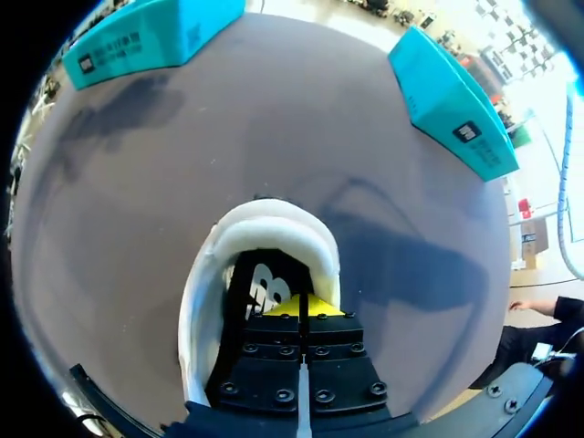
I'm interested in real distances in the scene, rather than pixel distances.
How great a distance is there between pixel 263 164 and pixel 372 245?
0.147 meters

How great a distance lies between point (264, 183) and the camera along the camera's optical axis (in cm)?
18.3

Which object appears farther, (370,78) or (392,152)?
(370,78)

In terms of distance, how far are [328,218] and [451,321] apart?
0.988ft

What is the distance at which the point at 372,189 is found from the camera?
220 millimetres

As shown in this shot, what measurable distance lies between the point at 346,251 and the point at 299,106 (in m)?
0.187

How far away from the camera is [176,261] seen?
14.6 centimetres

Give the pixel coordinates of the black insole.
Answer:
(258, 285)

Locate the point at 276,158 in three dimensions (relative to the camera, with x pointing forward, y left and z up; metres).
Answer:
(0.191, 0.030, 0.069)

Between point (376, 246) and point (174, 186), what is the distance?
0.739 feet

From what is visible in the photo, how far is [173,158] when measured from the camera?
0.522ft

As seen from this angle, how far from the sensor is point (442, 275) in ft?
0.783

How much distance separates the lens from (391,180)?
0.233 meters

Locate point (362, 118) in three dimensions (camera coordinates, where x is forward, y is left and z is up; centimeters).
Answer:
(24.1, -8.4, 15.5)

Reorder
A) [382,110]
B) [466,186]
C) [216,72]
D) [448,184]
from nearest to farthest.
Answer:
[216,72], [382,110], [448,184], [466,186]

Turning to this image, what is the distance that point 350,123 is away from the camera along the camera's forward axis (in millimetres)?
231

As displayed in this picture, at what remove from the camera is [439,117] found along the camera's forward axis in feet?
0.777

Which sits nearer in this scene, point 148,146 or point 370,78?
point 148,146
